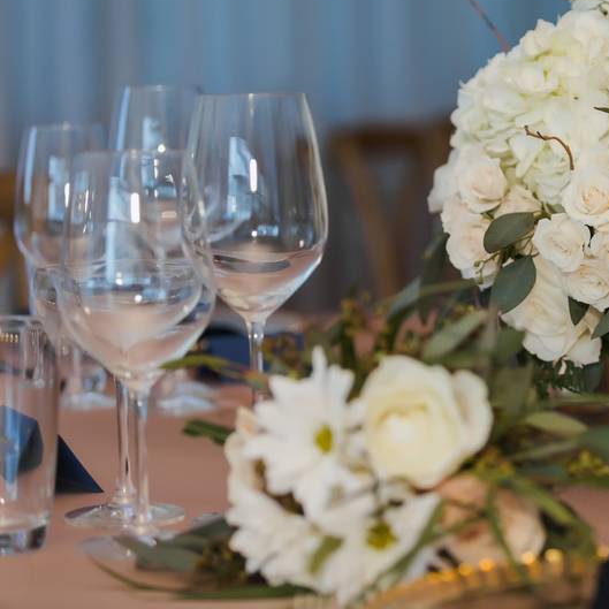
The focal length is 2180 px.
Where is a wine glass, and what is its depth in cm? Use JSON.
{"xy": [131, 289], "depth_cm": 122.5}
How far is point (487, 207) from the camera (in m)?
1.392
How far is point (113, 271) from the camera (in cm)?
121.9
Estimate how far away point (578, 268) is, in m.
1.344
